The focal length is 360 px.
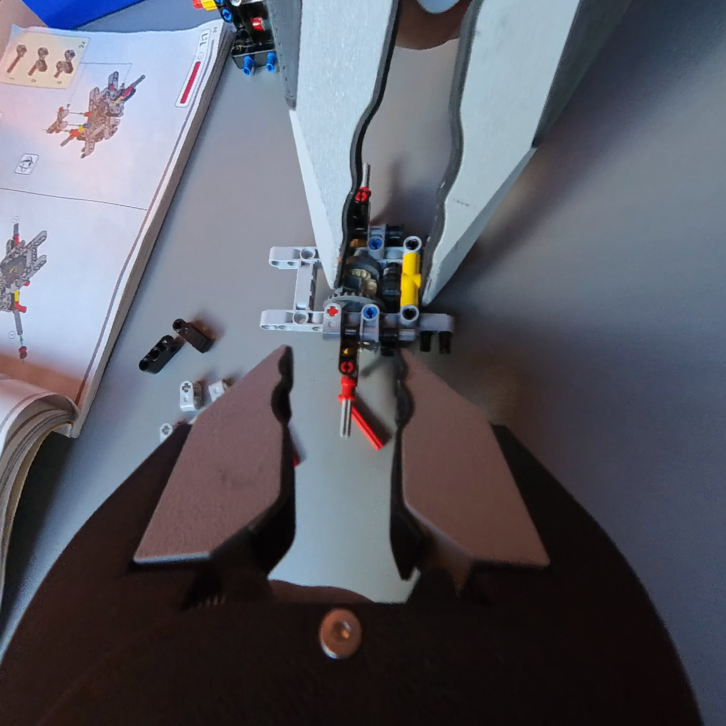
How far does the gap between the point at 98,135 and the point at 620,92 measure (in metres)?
0.305

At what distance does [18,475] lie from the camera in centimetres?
16.5

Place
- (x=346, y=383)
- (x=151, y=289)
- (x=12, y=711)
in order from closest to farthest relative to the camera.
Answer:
(x=12, y=711), (x=346, y=383), (x=151, y=289)

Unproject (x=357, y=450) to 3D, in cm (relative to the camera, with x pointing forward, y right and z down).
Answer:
(16.4, -0.4, 4.1)

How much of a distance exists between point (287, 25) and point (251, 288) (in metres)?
0.112

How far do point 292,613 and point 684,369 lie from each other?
0.175 m

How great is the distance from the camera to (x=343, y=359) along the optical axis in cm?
15.2

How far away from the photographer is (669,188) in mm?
170

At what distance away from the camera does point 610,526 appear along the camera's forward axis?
0.140 metres

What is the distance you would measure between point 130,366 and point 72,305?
0.186ft

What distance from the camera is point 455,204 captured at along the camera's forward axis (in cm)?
12.8

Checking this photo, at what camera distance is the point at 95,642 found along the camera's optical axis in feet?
0.156

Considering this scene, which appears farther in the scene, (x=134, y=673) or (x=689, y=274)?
(x=689, y=274)

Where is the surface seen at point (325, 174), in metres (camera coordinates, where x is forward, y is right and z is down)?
(0.126, -0.014, -0.064)

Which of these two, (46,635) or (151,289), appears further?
(151,289)

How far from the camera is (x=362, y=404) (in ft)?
0.554

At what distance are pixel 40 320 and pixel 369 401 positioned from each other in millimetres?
208

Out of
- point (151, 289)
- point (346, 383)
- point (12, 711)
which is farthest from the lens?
point (151, 289)

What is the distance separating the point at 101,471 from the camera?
0.182 m

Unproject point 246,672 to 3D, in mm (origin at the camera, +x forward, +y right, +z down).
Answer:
(43, -15, 40)

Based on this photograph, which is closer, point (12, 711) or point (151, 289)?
point (12, 711)

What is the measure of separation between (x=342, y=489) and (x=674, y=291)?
164mm

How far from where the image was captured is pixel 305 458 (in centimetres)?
16.6
